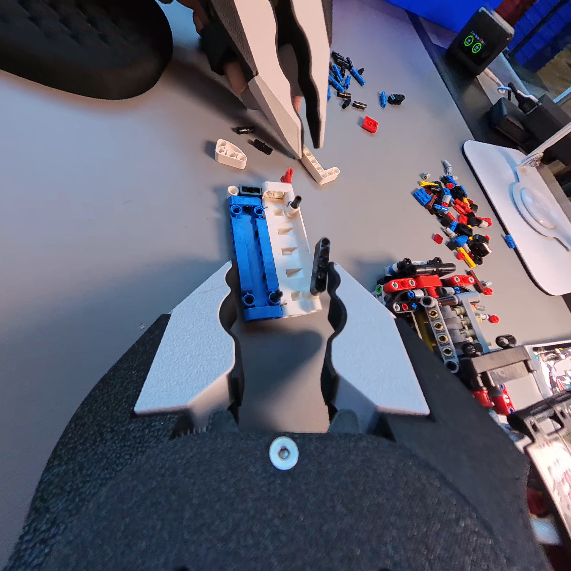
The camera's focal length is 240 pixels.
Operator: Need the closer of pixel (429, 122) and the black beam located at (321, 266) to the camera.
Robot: The black beam located at (321, 266) is the nearer one.
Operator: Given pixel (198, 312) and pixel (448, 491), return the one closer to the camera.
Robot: Going with pixel (448, 491).
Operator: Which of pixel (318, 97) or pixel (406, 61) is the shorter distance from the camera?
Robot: It's pixel (318, 97).
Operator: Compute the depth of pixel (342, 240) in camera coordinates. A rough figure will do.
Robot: Around 198 millimetres.
